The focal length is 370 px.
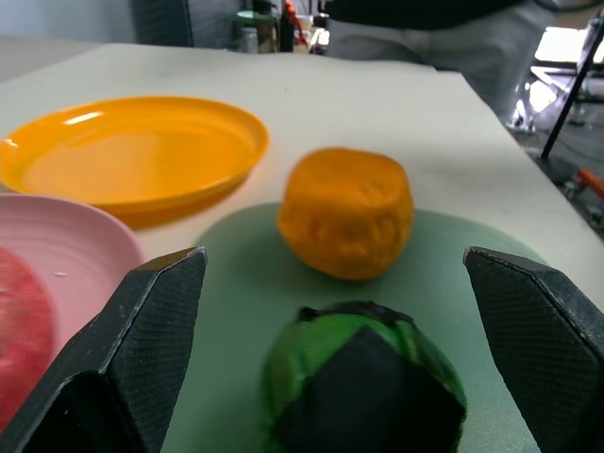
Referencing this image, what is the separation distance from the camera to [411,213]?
7.46 inches

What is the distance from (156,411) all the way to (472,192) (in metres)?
0.27

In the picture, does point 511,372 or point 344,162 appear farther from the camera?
point 344,162

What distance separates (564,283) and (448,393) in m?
0.04

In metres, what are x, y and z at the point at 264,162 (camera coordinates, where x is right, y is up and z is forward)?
(-0.031, 0.055, 0.309)

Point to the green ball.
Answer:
(362,377)

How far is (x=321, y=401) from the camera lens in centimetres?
9.2

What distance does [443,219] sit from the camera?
0.25 meters

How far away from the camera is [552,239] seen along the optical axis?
0.24 m

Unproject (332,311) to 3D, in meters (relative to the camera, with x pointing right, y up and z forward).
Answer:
(0.009, -0.026, 0.114)

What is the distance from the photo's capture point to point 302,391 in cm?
9.4

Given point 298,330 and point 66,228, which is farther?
point 66,228

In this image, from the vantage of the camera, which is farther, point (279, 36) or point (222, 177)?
point (279, 36)

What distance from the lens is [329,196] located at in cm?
17.3

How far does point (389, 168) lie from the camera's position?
0.19 meters

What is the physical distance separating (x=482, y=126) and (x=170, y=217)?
34.9cm

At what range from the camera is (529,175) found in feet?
1.03

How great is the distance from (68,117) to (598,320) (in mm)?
394
